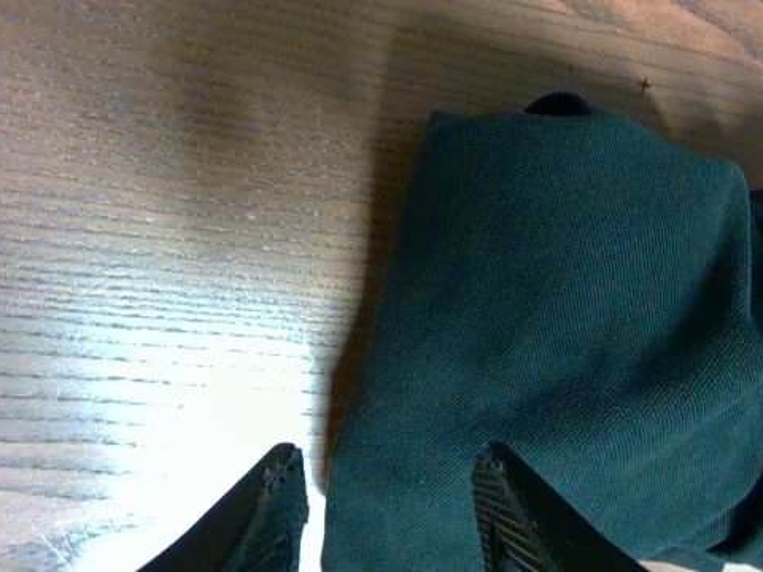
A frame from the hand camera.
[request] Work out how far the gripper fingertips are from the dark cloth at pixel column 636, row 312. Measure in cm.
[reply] roughly 8.5 cm
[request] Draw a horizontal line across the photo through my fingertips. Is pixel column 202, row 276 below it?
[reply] no
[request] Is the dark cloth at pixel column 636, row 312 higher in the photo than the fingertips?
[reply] yes
